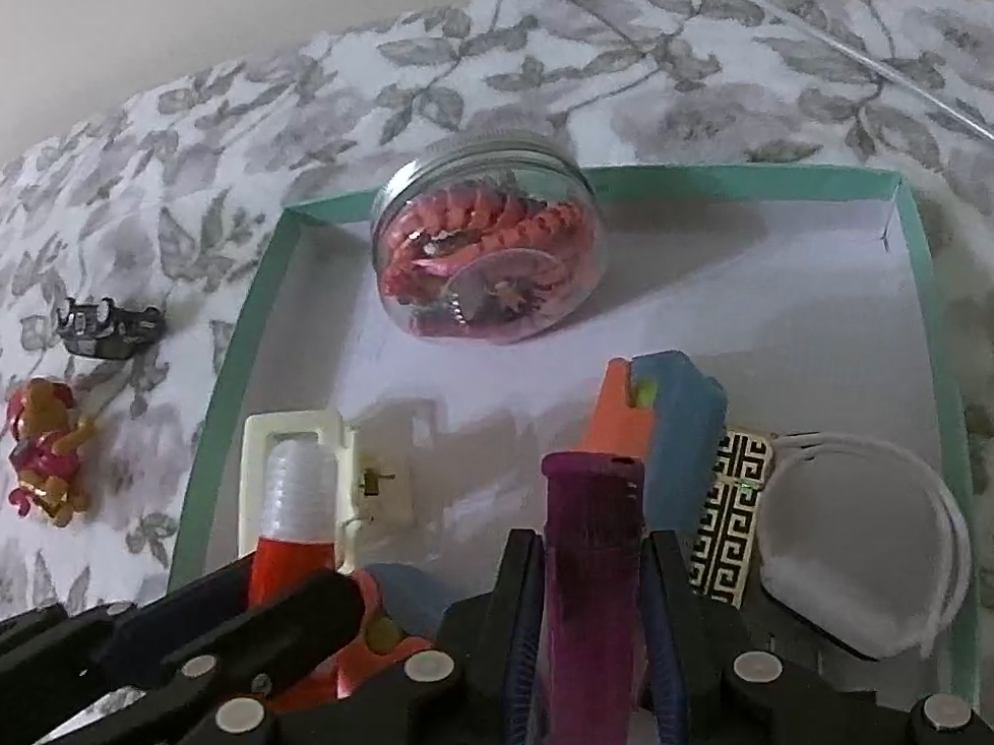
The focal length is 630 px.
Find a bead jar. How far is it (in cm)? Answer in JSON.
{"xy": [485, 234], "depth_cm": 16.6}
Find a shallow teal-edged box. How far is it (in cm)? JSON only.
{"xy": [734, 183], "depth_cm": 20.0}
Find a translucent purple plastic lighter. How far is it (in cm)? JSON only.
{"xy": [593, 495], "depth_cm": 12.1}
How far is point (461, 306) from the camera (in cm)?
18.2
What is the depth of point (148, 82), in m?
0.391
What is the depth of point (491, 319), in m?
0.189
